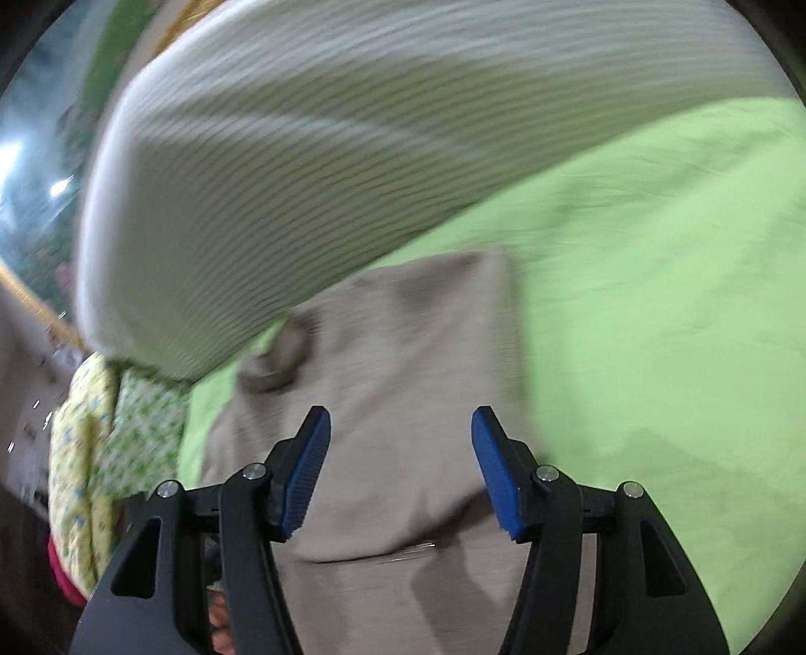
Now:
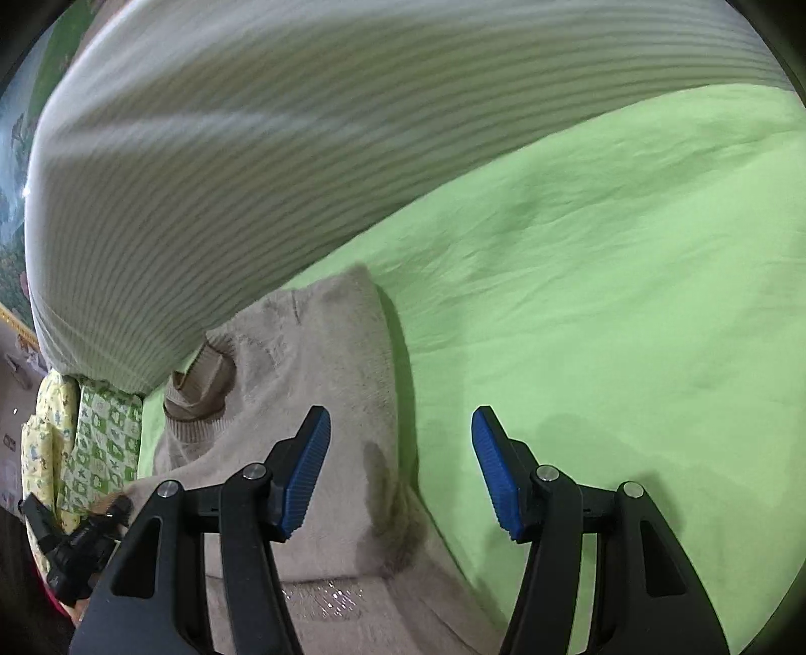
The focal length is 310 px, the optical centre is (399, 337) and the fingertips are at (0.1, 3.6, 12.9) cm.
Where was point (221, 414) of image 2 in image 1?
[291, 387]
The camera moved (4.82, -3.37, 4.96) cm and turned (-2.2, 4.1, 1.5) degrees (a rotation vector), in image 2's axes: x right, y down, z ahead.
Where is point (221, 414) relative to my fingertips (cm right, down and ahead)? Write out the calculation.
In image 1: (291, 387)
Lens distortion: too large to triangulate
Estimated depth ≈ 24.5 cm
Right of the camera ≈ -16.4 cm
Down from the camera ≈ 7.2 cm
From the fingertips = (right, down, depth) - fingertips = (-16.4, 7.2, 24.5) - (0.1, 3.6, 12.9) = (-16.5, 3.6, 11.6) cm
Between the fingers? no
